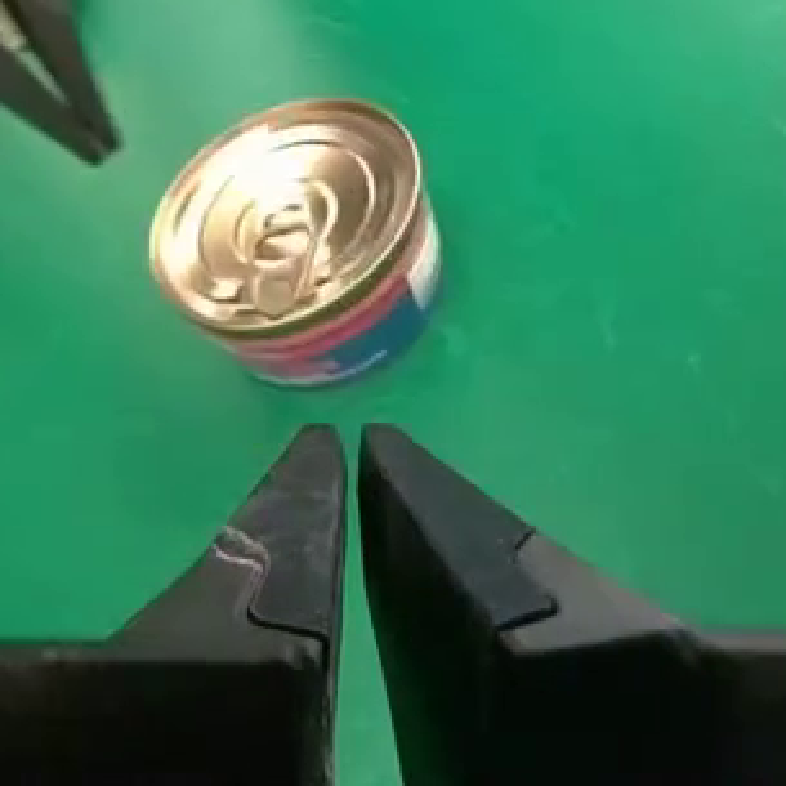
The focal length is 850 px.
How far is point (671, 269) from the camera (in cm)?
23.5
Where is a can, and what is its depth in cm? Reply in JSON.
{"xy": [297, 261], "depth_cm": 23.4}
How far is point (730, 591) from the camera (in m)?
0.19
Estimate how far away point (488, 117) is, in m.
0.29
